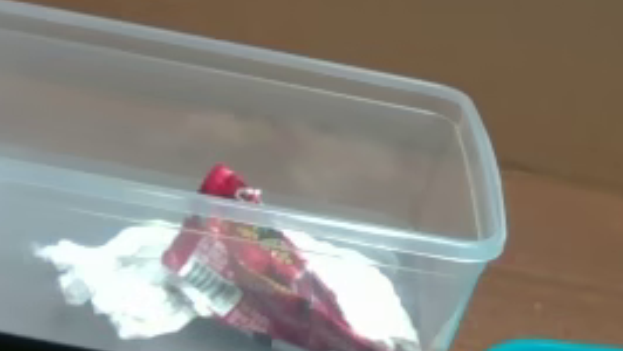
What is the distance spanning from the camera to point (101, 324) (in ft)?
1.069

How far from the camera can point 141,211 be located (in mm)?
279

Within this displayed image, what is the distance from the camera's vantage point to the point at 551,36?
56.9 centimetres

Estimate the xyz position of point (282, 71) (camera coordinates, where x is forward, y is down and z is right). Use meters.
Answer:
(0.431, -0.057, -0.016)

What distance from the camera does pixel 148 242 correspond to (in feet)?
0.960

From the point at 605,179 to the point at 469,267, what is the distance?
1.260 feet

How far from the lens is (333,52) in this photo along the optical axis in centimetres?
59.2

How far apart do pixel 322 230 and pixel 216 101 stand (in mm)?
187

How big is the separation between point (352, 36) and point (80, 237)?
337mm

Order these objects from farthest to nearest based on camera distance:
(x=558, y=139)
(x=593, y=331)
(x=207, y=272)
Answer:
(x=558, y=139) > (x=593, y=331) > (x=207, y=272)

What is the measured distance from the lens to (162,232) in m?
0.288

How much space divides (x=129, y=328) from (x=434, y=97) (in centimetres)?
20.7

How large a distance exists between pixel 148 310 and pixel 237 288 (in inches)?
1.70

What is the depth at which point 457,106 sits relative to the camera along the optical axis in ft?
1.365

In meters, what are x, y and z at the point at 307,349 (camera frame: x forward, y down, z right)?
(0.319, 0.074, -0.001)

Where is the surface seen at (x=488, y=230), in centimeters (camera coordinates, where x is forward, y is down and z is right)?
(29.9, 2.2, 7.0)

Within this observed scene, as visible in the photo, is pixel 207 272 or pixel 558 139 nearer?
pixel 207 272

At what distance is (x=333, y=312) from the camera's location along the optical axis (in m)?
0.303

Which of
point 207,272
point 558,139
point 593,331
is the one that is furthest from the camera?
point 558,139

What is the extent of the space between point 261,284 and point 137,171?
195 mm

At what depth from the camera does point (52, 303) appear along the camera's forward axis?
32.2 centimetres

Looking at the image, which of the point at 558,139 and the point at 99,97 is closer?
the point at 99,97
